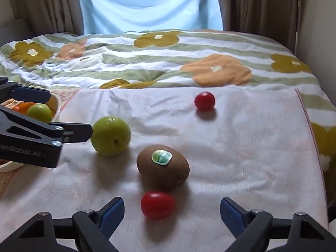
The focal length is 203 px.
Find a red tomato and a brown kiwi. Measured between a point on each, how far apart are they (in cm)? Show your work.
Red tomato: pixel (158, 204), depth: about 19.7 cm
Brown kiwi: pixel (163, 170), depth: about 20.9 cm
Offset across the image: about 3.3 cm
Depth offset = 20.9 - 19.7 = 1.2 cm
Total distance = sqrt(offset across the image^2 + depth offset^2) = sqrt(3.3^2 + 1.2^2) = 3.5 cm
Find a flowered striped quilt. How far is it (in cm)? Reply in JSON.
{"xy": [158, 64], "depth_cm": 81.6}
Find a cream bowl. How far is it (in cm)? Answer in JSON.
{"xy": [57, 105], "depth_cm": 31.7}
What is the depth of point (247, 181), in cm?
22.5
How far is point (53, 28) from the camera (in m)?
1.223
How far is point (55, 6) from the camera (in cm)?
107.9
